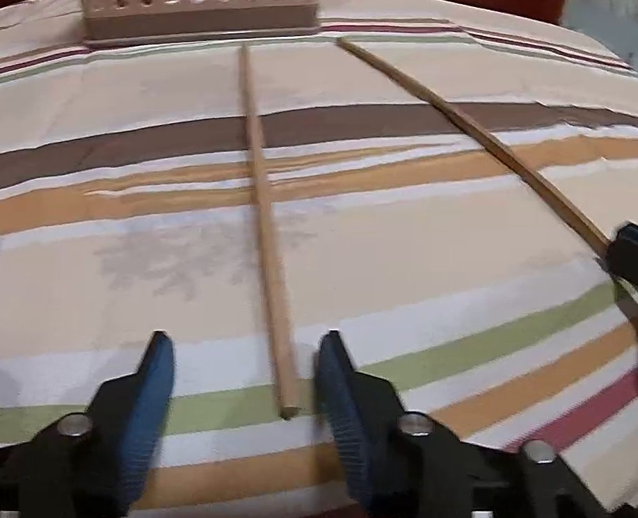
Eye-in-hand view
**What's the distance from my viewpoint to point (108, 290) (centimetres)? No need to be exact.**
approximately 14 cm

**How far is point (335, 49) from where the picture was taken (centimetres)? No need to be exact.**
approximately 28 cm

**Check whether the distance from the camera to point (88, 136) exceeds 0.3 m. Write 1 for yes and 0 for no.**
0

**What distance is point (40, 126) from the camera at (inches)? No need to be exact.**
approximately 8 in

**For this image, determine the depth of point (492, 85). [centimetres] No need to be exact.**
approximately 28 cm

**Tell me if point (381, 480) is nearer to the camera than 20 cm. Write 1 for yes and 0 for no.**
1

